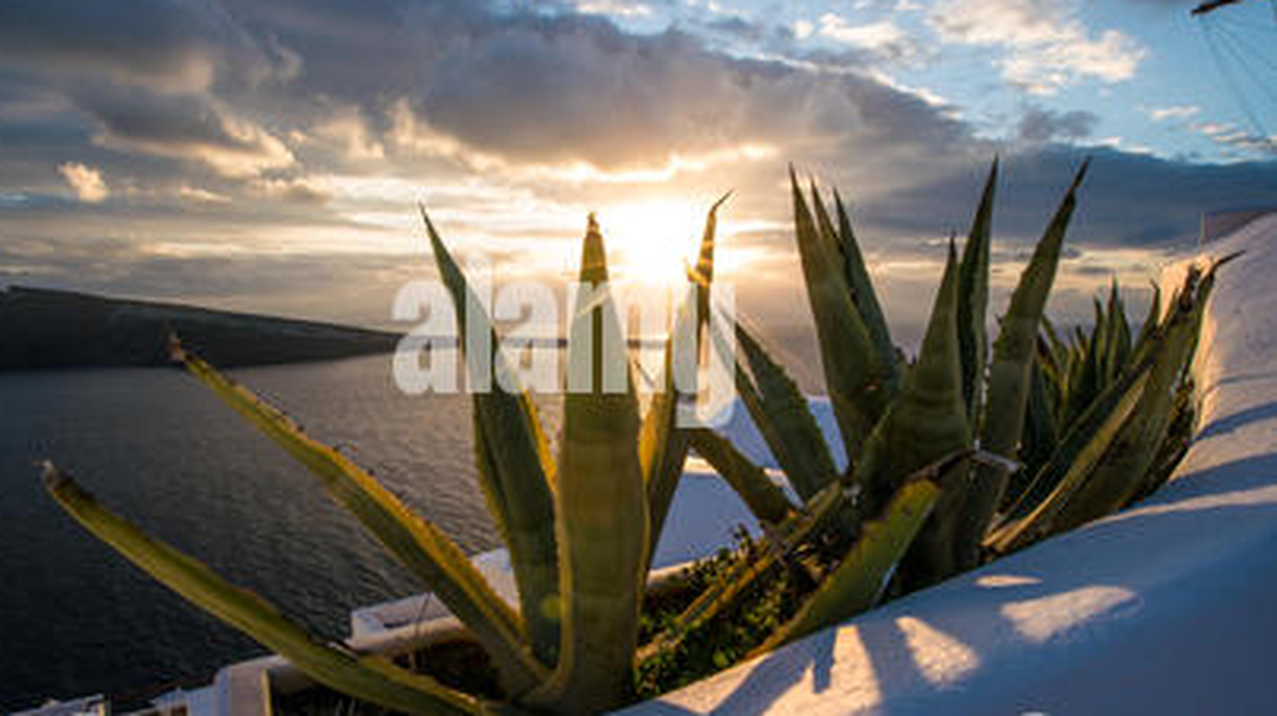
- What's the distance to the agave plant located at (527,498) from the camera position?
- 1302 mm
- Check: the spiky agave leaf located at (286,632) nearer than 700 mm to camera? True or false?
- false
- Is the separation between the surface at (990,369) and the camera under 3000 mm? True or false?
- true
